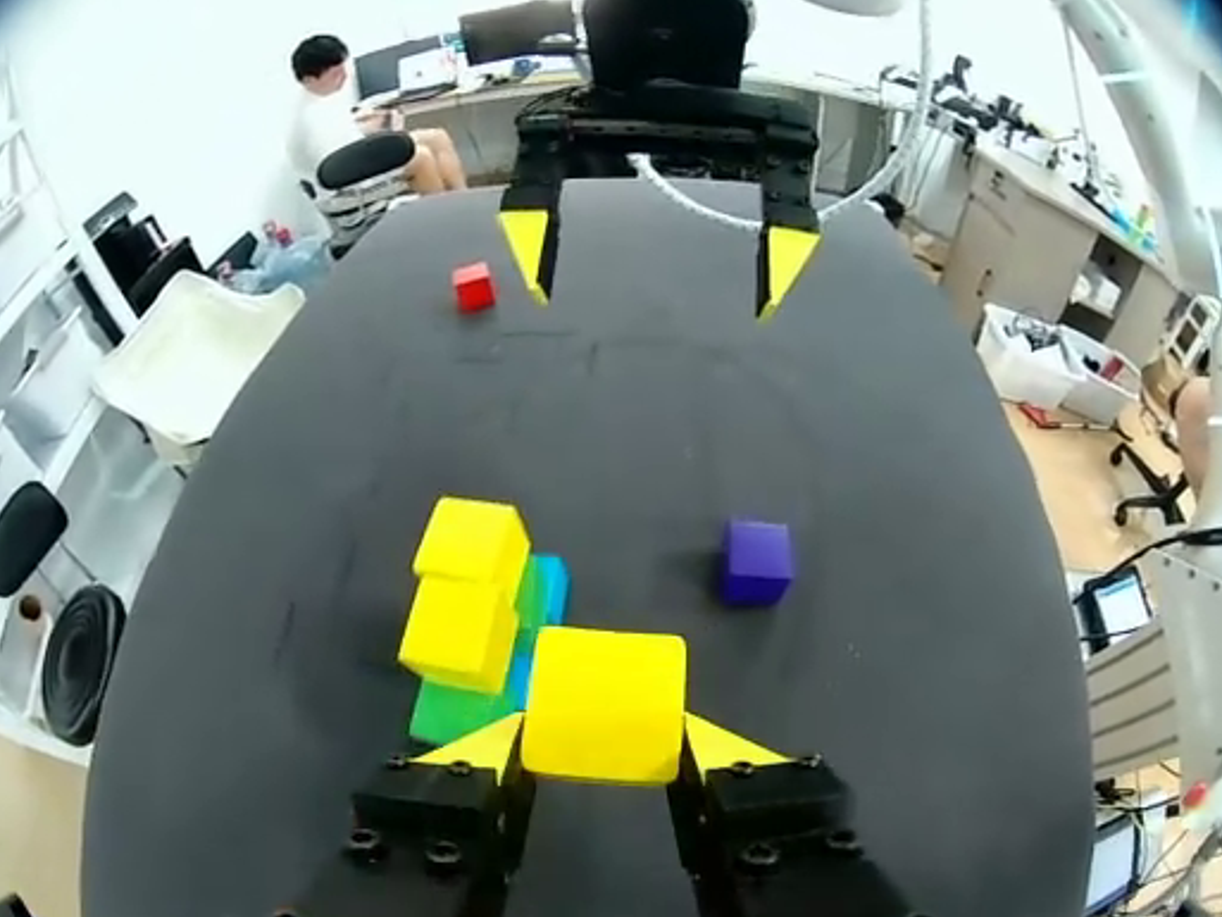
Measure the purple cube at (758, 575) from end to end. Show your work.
Physical size ~ 4.1 cm
Endpoints: (758, 522), (758, 606)
Size in pixels = 606 - 522 = 84 px
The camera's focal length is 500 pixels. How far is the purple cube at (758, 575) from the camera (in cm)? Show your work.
Depth = focal length * physical size / size in pixels = 500 * 4.1 / 84 = 24.4 cm
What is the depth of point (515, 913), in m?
0.176
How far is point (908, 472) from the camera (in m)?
0.282
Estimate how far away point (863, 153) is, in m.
1.841
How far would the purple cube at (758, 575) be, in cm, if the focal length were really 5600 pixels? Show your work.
Depth = focal length * physical size / size in pixels = 5600 * 4.1 / 84 = 273.3 cm
